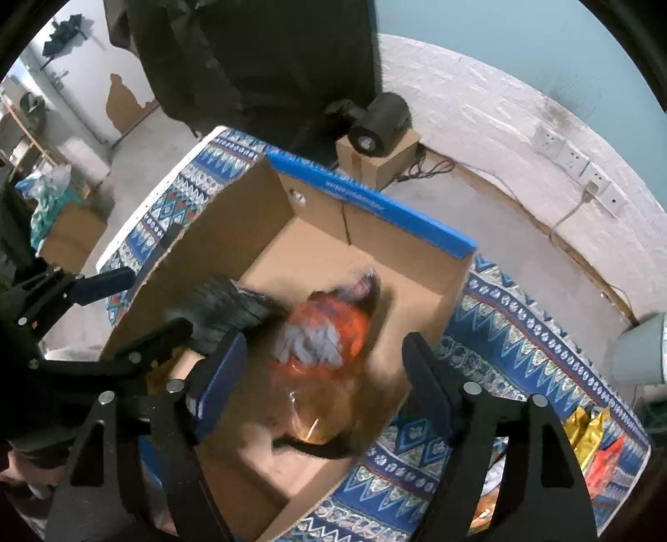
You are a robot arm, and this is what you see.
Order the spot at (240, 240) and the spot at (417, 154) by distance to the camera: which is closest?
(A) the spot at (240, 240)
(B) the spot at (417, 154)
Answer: (A) the spot at (240, 240)
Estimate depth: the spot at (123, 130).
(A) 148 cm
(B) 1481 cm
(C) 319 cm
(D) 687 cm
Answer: (A) 148 cm
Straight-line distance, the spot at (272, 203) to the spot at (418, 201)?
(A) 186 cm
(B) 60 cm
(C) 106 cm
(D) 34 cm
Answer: (B) 60 cm
